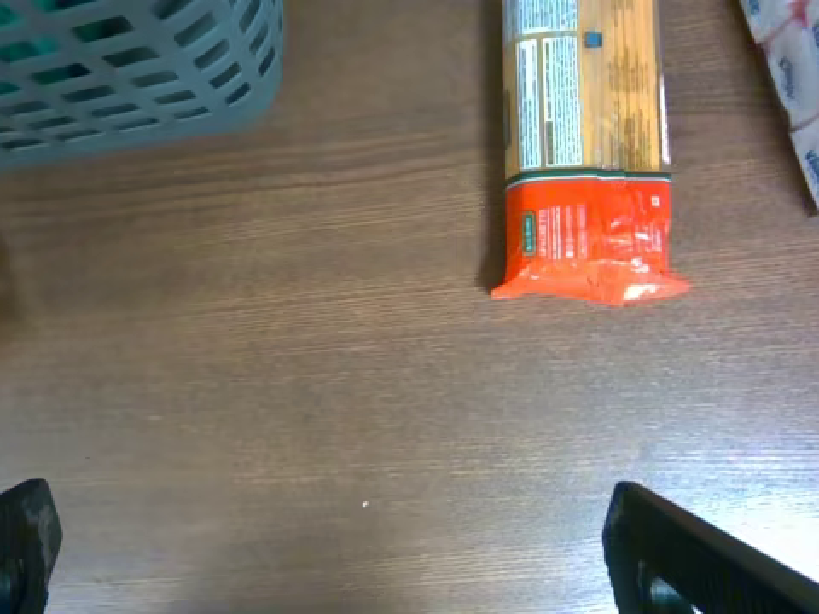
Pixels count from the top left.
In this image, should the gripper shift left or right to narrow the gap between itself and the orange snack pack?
Right

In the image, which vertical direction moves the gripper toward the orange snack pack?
Up

